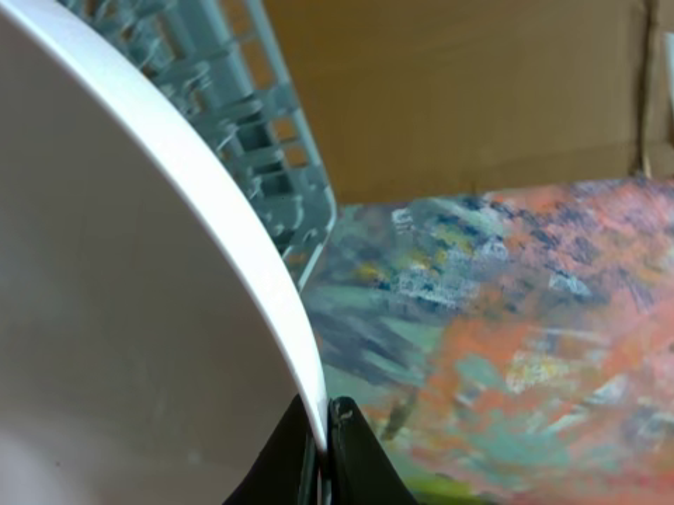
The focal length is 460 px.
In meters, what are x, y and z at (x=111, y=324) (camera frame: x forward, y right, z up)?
(0.116, -0.058, -0.019)

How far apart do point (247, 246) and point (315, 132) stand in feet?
2.110

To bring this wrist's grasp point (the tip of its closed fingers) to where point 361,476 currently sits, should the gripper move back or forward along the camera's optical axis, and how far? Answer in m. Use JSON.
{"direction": "back", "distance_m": 0.034}

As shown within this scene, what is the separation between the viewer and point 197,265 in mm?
91

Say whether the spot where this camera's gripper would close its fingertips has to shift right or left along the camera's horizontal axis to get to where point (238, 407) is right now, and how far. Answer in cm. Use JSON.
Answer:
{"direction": "left", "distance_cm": 2.1}

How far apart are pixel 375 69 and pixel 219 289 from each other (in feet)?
1.894

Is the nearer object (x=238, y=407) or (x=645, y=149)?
(x=238, y=407)

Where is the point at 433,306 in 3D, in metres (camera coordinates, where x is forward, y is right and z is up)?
(0.849, 0.177, -0.100)

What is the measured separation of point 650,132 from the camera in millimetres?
554

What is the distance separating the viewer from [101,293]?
111 mm

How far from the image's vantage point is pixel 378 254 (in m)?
0.807

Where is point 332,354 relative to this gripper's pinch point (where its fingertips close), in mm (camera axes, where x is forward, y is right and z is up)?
(935, -8, -196)

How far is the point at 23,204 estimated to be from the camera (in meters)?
0.102

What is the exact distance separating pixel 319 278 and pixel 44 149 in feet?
2.636

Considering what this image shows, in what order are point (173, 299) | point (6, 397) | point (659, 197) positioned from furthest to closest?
point (659, 197) → point (6, 397) → point (173, 299)

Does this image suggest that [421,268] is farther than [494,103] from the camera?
Yes

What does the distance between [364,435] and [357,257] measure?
0.754m

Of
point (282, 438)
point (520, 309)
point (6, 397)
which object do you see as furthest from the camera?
point (520, 309)

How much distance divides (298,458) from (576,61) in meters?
0.603

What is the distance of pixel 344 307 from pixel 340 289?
2.01 inches

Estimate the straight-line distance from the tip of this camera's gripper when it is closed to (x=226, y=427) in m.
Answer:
0.037

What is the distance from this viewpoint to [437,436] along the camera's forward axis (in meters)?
1.114

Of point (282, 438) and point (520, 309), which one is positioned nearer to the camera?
point (282, 438)

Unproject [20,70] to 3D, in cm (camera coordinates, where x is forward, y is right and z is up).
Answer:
(7.9, -5.6, 3.2)

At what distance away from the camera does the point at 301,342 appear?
77 millimetres

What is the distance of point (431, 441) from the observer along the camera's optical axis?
3.702 ft

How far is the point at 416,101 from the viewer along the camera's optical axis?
0.618 meters
